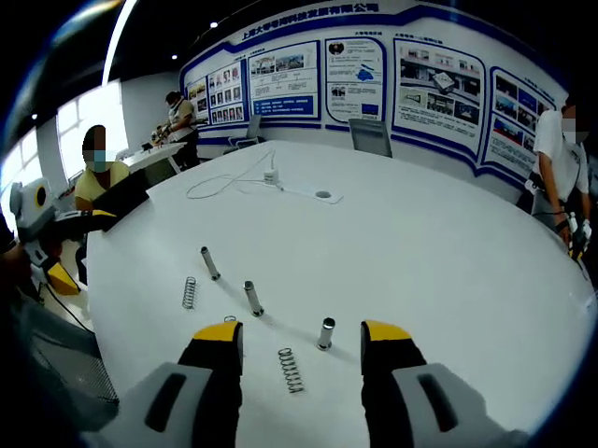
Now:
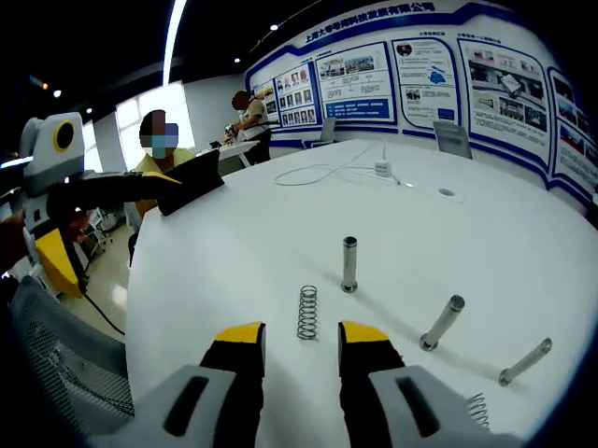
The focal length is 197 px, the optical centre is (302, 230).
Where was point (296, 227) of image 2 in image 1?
[192, 237]
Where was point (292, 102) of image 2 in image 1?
[222, 99]
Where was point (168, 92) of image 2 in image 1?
[106, 93]
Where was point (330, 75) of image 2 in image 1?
[260, 72]
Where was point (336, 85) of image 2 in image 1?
[265, 82]
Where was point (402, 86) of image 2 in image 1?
[328, 83]
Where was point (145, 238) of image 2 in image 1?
[92, 257]
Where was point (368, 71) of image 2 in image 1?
[297, 69]
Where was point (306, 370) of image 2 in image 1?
[187, 326]
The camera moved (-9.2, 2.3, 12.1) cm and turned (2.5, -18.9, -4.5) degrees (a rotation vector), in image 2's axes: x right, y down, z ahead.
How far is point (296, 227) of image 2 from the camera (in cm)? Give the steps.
Same point in image 1: (192, 237)
Lens distortion: too large to triangulate
Depth ~ 30.3 cm
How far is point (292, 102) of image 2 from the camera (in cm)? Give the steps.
Same point in image 1: (222, 99)
Lens distortion: too large to triangulate
Depth ~ 286.5 cm
